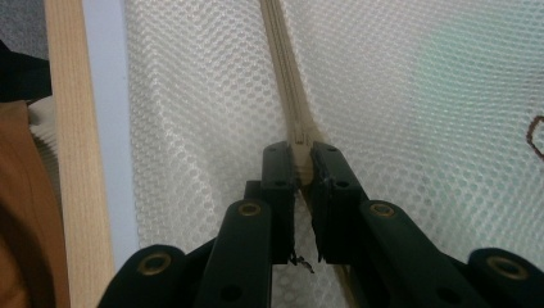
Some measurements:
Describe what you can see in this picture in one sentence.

Two black gripper fingers hold a long tan strip over white mesh fabric, with a wooden edge and some brown material at the left.

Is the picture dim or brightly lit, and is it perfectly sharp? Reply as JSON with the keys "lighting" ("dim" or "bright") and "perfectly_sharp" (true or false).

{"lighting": "dim", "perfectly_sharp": false}

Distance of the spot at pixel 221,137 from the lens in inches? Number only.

5.1

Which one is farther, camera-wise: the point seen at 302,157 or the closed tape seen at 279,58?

closed tape

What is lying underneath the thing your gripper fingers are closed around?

White mesh fabric

